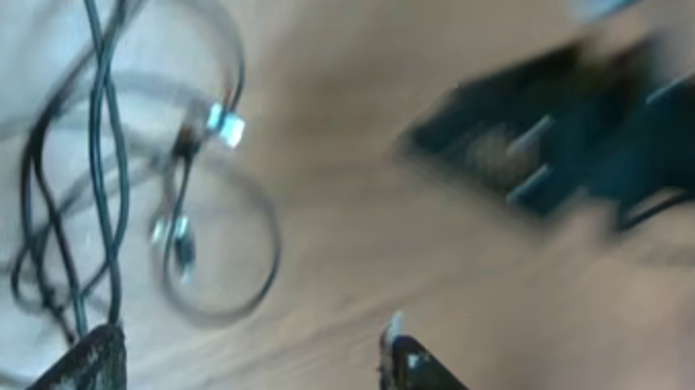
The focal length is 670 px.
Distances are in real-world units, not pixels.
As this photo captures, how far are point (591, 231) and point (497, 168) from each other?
0.41 meters

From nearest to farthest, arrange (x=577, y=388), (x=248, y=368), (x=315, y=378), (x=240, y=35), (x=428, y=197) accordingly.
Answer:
(x=240, y=35) < (x=248, y=368) < (x=315, y=378) < (x=428, y=197) < (x=577, y=388)

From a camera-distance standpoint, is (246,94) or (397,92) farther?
(397,92)

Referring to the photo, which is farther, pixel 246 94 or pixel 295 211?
pixel 295 211

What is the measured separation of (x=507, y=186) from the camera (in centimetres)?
30.3

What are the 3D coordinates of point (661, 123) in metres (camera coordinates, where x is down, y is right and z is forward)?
(-0.030, 0.128, 0.288)

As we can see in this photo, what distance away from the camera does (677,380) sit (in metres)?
0.77

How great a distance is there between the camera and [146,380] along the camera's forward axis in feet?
1.49

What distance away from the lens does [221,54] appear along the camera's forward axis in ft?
1.49

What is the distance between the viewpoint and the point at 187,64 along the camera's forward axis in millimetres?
443

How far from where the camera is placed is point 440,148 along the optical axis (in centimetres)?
31.8

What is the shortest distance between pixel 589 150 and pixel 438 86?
11.46 inches

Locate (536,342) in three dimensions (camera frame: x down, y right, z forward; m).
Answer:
(0.133, 0.170, 0.649)

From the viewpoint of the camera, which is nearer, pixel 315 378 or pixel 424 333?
pixel 315 378

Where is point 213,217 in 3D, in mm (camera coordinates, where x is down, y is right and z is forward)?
(16, -95, 466)

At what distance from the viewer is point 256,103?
18.66 inches

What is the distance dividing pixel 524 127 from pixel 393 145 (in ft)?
0.83

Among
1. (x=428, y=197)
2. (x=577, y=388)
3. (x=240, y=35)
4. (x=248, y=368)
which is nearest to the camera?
(x=240, y=35)

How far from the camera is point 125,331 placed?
0.44m

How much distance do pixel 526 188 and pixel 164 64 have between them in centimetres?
25.7

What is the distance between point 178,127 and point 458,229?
0.26 meters

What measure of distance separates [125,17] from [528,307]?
43.8 centimetres

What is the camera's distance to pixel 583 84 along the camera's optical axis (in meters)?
0.28
